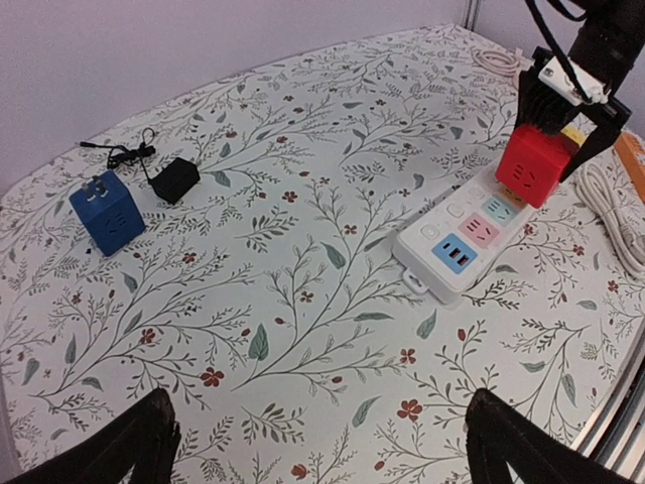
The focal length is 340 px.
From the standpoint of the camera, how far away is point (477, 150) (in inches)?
16.90

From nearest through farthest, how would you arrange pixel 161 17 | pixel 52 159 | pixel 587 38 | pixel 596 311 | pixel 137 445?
pixel 137 445 → pixel 587 38 → pixel 596 311 → pixel 161 17 → pixel 52 159

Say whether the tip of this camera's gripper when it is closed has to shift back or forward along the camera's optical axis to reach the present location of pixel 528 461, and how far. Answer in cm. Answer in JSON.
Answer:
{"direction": "back", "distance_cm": 3.5}

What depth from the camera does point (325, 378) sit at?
0.26 meters

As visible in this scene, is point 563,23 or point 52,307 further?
point 563,23

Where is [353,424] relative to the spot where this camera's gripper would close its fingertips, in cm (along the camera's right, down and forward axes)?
(2.6, 9.2, 14.6)

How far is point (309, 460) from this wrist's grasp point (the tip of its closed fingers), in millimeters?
174

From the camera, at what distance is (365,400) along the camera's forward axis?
0.25m

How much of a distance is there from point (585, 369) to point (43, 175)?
0.76m

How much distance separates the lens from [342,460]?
222mm

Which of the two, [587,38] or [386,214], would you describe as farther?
[386,214]

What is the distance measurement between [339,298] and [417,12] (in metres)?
0.74

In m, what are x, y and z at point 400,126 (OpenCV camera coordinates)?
(0.114, -0.155, 0.458)

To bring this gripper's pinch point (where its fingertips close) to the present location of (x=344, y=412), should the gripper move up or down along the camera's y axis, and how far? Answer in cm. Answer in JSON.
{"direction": "down", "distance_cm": 8.5}

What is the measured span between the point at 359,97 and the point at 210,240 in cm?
32.5

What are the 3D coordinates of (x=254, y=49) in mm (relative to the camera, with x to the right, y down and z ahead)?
(-117, -337, 551)

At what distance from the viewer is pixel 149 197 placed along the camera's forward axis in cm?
38.5

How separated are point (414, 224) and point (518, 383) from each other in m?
0.18

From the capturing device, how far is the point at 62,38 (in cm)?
33.9

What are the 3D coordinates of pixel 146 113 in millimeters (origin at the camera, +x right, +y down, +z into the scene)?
(-289, -206, 502)

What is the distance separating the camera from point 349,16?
60.4 centimetres

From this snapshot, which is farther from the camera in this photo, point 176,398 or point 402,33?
point 402,33

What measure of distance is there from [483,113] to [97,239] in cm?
56.4

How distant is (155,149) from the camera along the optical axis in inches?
16.80

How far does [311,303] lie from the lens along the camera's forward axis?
0.30 meters

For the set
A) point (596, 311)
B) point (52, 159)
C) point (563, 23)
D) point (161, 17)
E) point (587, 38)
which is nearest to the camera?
point (587, 38)

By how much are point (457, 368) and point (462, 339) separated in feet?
0.09
